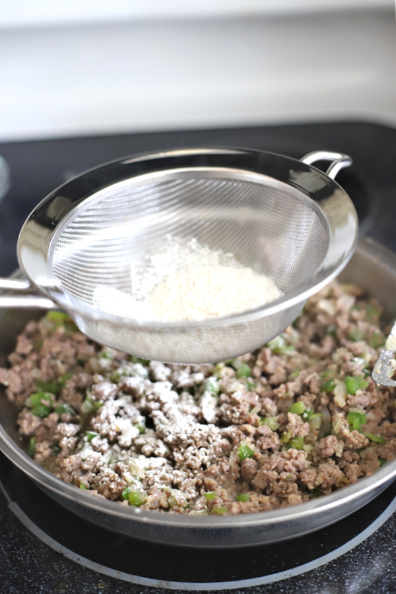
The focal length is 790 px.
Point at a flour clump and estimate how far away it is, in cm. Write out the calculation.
Location: (187, 286)
Opposite edges: (94, 293), (273, 280)
Apparent size = √((273 − 94)² + (293 − 280)²) = 179 px
Actual size ≈ 9.7 cm
Distance = focal length × actual size ÷ apparent size = 790 × 9.7 ÷ 179 = 42.8 cm
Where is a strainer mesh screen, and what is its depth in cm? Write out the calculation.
Location: (187, 216)
Opposite edges: (56, 239), (323, 224)
Apparent size = √((323 − 56)² + (239 − 224)²) = 267 px
Actual size ≈ 15.2 cm
Distance = focal length × actual size ÷ apparent size = 790 × 15.2 ÷ 267 = 45.0 cm
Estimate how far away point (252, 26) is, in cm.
55.7
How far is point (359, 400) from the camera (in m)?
0.397
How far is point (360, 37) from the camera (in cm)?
57.1
